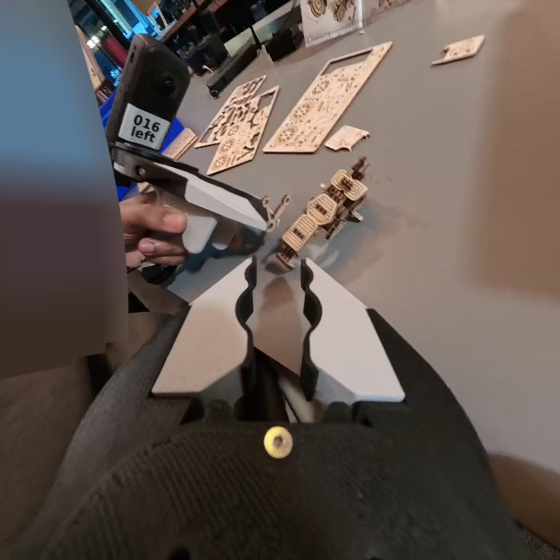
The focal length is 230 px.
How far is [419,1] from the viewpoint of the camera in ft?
0.917

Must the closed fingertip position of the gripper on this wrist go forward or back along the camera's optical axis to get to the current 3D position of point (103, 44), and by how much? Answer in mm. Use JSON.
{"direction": "forward", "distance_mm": 714}

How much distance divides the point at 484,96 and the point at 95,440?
0.286m

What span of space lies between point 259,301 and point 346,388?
13.7 cm

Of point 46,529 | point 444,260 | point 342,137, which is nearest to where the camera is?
point 46,529

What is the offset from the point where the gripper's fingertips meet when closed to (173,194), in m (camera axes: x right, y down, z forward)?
(-0.079, -0.049, 0.022)

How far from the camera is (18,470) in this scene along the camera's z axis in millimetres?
123

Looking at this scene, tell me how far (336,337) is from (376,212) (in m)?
0.132

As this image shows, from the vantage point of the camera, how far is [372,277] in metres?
0.156

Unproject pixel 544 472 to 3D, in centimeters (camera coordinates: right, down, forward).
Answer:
(9.8, 7.1, 8.7)

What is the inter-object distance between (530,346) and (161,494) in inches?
5.75

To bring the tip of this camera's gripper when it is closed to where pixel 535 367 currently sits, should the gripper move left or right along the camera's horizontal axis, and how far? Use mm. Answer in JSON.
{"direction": "right", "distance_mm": 109}

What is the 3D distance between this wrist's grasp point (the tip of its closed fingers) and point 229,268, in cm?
9.8

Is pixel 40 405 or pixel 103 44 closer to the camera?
pixel 40 405

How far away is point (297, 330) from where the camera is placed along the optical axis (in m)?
0.166

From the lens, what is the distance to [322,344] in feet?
0.255

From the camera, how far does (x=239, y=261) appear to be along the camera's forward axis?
234 millimetres

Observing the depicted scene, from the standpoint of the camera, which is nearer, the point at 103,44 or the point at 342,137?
the point at 342,137

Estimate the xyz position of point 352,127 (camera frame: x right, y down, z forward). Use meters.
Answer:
(0.072, -0.151, 0.234)

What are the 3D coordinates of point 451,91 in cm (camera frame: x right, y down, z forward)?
(14.0, -15.5, 19.3)

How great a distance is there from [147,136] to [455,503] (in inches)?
11.76

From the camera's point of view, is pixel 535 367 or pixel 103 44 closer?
pixel 535 367

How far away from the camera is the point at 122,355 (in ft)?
0.650

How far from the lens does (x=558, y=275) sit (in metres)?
0.109

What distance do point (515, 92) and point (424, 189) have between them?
90 mm

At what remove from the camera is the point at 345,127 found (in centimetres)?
23.9

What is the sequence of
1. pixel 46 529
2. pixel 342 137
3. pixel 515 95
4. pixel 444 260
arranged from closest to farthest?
pixel 46 529 → pixel 444 260 → pixel 515 95 → pixel 342 137
